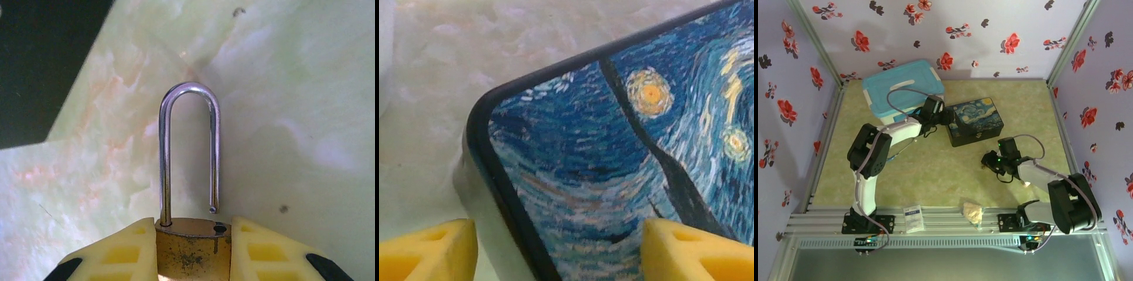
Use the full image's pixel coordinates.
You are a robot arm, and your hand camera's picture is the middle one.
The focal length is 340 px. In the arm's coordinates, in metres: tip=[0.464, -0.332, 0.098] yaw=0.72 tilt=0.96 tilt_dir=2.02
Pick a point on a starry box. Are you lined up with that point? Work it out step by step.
Starry box: pixel (693, 117)
Going straight down, the gripper lands at: (557, 214)
Offset right in the image: about 0.045 m
Offset up in the image: about 0.033 m
Image right, in the arm's axes = (cos(yaw), sin(yaw)) = (cos(0.72), sin(0.72)) = (0.752, 0.659)
Image up, in the arm's axes = (-sin(yaw), cos(yaw)) = (-0.659, 0.752)
Move = offset right * image right + offset up * image up = 0.045 * (0.752, 0.659) + 0.033 * (-0.659, 0.752) = (0.012, 0.054) m
New position = tip + move = (0.464, -0.332) + (0.012, 0.054) = (0.476, -0.278) m
Length of the move = sqrt(0.012^2 + 0.054^2) = 0.055 m
Lined up (within 0.02 m)? 0.055 >= 0.02, so no
